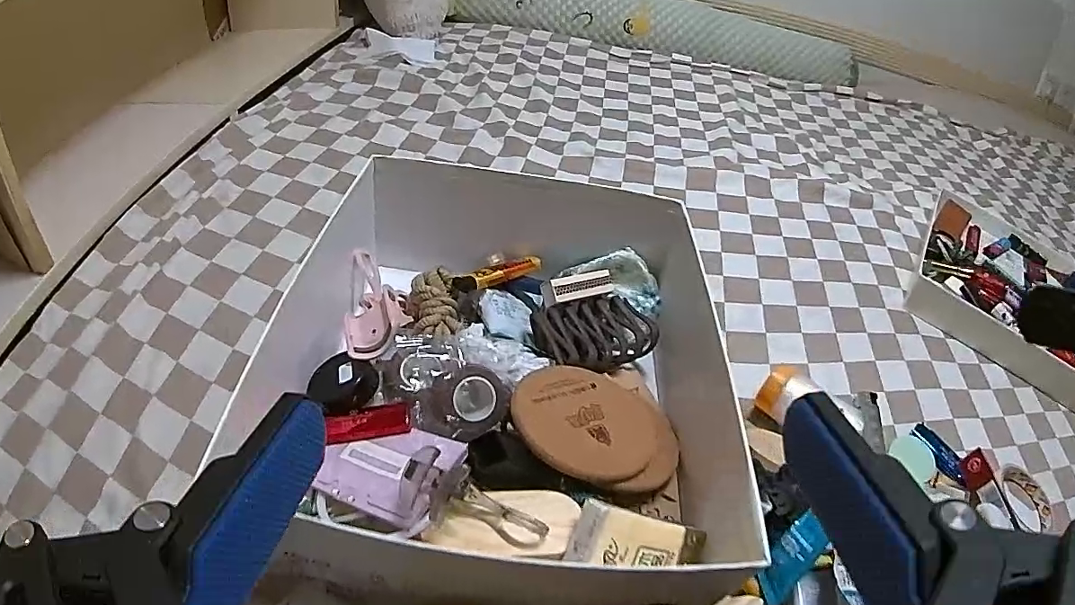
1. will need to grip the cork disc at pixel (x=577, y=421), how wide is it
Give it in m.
Approximately 0.096 m.
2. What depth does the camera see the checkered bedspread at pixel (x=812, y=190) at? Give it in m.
Approximately 0.677 m.
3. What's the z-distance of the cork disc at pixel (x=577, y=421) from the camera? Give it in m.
Approximately 0.329 m.
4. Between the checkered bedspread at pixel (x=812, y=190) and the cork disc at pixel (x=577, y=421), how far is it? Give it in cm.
Approximately 51.3 cm.
